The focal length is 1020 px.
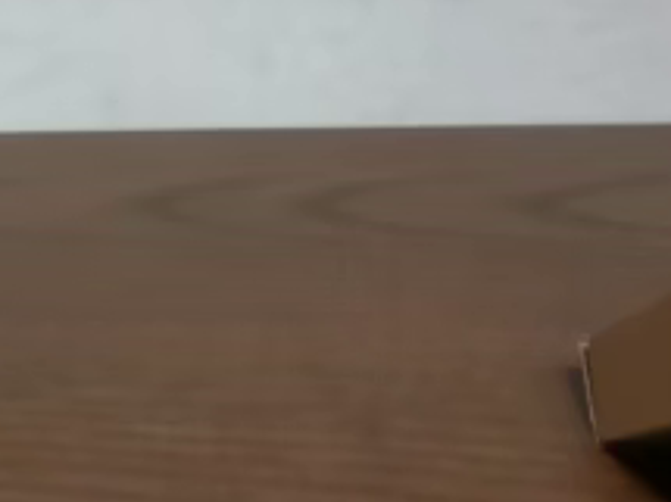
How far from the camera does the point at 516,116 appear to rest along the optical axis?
628mm

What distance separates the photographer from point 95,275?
46.1 centimetres

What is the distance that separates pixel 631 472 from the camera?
0.37m

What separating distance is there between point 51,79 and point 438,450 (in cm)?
34.1

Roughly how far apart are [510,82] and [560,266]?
16.1cm

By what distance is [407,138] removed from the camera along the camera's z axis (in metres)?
0.61

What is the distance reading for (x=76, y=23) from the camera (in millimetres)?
570

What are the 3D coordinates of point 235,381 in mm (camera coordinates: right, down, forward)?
(-40, 52, 400)

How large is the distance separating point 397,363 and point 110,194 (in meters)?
0.20

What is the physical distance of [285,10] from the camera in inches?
22.81

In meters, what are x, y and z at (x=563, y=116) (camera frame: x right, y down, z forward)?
(0.128, -0.078, 0.631)

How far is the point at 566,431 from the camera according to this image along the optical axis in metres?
0.39

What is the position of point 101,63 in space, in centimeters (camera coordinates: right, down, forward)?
(-13.7, -11.0, 58.4)

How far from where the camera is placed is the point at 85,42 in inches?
22.68

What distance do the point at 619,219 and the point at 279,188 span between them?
0.552ft

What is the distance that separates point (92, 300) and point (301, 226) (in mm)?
120

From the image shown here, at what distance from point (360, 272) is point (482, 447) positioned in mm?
123

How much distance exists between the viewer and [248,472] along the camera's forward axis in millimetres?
355
